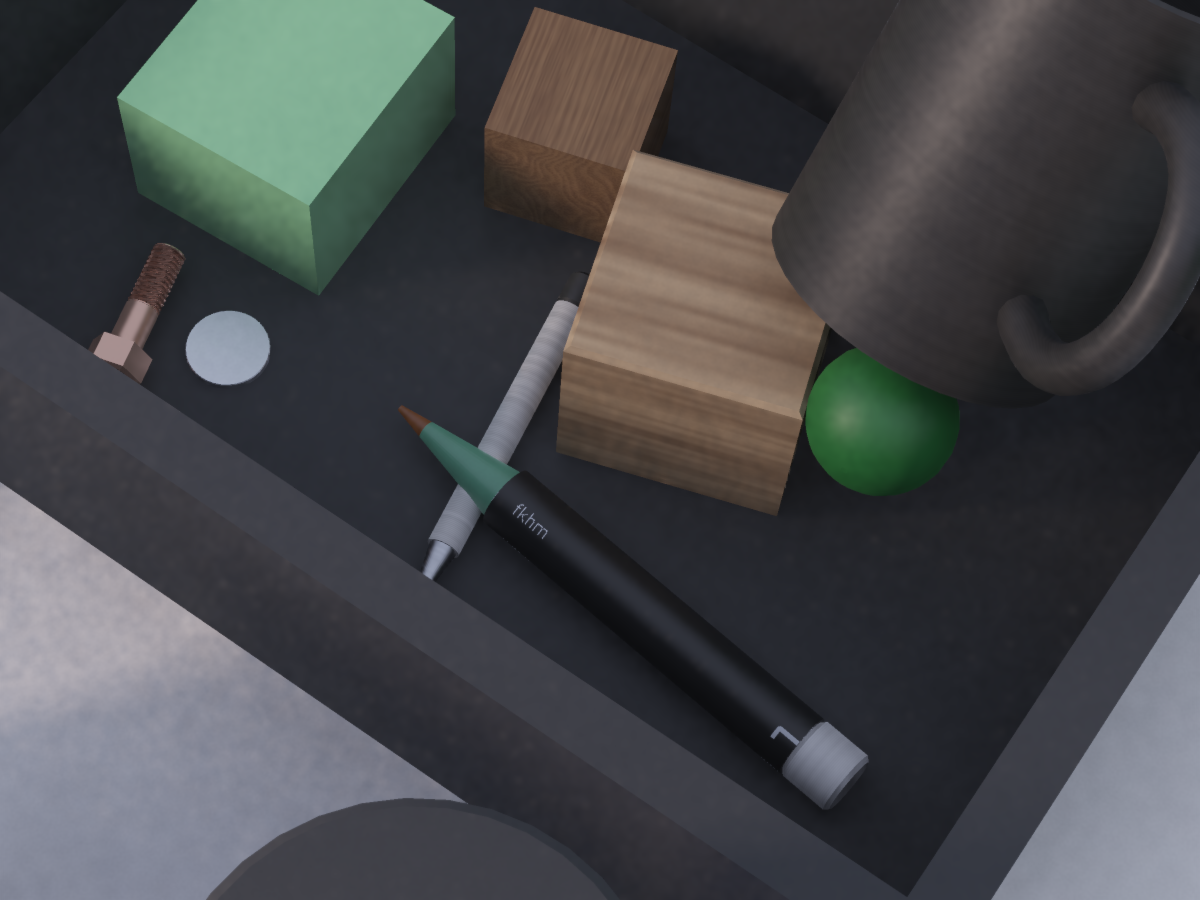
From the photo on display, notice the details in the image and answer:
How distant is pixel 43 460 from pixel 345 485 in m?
0.070

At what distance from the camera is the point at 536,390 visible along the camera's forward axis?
0.587 m

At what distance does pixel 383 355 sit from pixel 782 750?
13.1cm

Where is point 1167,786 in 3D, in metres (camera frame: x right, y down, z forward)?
(0.123, 0.073, 0.564)

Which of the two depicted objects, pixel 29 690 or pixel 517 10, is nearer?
pixel 29 690

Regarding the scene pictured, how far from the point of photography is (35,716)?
559mm

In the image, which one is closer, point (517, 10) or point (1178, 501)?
point (1178, 501)

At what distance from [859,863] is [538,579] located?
93mm

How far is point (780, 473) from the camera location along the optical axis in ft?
1.846

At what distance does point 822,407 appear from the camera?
1.743ft

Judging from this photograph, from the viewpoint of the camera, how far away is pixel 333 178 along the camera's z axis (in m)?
0.570

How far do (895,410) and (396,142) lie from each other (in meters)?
0.142

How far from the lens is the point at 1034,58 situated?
47.5 centimetres

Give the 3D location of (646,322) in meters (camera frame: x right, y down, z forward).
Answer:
(0.010, -0.027, 0.545)

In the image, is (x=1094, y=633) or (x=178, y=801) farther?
(x=178, y=801)

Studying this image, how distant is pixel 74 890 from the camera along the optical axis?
1.783 feet

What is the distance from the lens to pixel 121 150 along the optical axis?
2.021 feet
